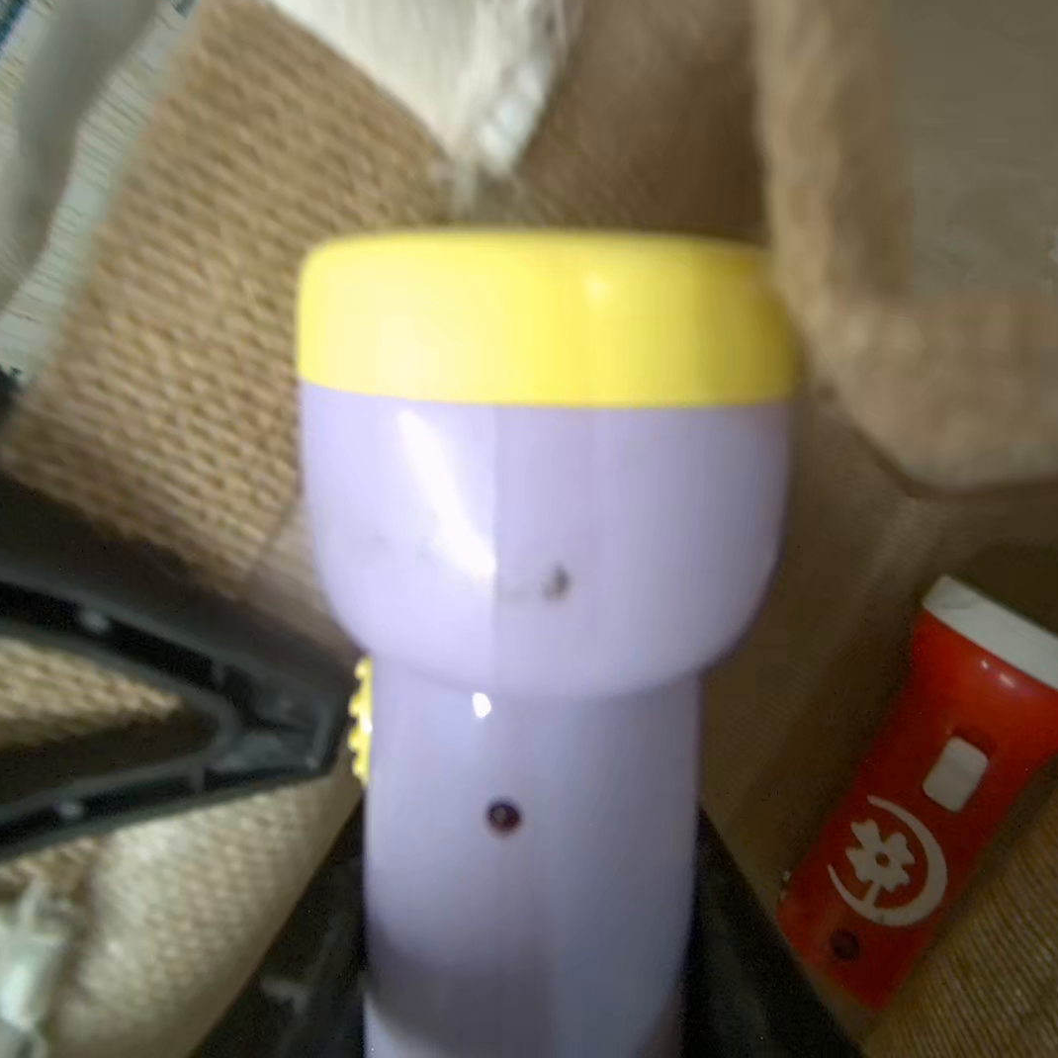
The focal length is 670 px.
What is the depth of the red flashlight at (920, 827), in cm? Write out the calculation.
Real size: about 10.7 cm
Opposite edges: (835, 982), (1033, 623)
Apparent size = sqrt((1033 - 835)^2 + (982 - 623)^2) = 410 px
Depth = focal length * real size / apparent size = 670 * 10.7 / 410 = 17.5 cm
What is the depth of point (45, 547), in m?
0.069
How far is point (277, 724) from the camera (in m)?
0.085
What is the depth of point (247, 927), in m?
0.098
